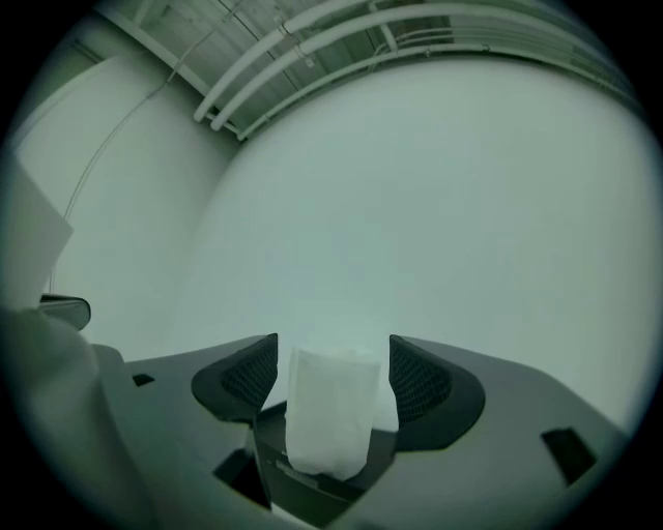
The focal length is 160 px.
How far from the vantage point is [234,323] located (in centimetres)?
34.2

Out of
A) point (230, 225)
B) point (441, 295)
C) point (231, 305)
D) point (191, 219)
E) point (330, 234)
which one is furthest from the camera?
point (191, 219)

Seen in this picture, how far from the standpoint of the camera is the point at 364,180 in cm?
30.7

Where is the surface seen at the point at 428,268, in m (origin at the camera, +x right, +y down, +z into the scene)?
(0.133, 0.009, 0.194)

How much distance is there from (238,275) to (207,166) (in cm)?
121.5

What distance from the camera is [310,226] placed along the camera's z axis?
0.330m

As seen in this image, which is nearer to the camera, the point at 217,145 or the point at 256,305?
the point at 256,305

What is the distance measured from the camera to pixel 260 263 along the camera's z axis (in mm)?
370

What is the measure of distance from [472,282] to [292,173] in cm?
53.2

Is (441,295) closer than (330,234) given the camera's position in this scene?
Yes

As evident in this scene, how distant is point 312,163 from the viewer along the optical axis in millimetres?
430

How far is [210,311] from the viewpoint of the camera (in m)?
0.421

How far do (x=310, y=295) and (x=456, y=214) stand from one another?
273mm

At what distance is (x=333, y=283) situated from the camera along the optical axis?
256 millimetres

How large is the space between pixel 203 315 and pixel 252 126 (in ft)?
4.535

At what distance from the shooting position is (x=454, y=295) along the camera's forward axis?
0.167 m

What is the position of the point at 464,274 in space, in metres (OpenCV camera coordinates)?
(0.175, 0.016, 0.168)

